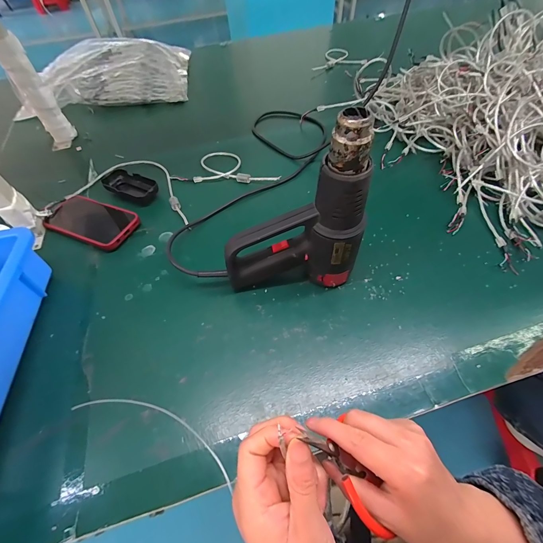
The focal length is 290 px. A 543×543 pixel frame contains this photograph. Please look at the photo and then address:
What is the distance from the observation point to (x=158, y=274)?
44.4 centimetres

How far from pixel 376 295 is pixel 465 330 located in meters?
0.117

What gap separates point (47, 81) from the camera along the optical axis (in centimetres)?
83.5

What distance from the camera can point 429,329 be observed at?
0.374 m

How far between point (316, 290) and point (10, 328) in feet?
1.279

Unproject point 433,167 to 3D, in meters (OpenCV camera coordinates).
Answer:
(0.305, -0.196, 0.541)

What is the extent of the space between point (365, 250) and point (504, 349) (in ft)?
0.702

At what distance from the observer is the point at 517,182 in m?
0.463

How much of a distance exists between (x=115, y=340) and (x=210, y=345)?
13.0 cm

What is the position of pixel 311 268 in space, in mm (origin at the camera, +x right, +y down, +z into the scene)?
(56, -4, 401)

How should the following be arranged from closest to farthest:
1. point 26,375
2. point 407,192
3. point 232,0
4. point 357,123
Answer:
point 357,123 < point 26,375 < point 407,192 < point 232,0

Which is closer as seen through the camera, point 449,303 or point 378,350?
point 378,350

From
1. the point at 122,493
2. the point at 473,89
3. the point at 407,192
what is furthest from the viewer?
the point at 473,89

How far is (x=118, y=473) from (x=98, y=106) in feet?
2.747

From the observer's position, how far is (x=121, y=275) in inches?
17.48

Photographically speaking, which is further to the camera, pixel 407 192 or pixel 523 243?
pixel 407 192

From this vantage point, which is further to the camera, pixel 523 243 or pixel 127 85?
pixel 127 85

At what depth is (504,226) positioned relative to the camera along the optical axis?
0.456m

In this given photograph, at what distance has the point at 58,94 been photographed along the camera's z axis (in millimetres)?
713

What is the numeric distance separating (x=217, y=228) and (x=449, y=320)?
0.381 metres

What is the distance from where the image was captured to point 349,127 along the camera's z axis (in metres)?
0.250

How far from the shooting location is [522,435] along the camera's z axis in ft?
2.576

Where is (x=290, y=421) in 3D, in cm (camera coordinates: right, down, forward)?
(1.4, 11.2, 21.3)
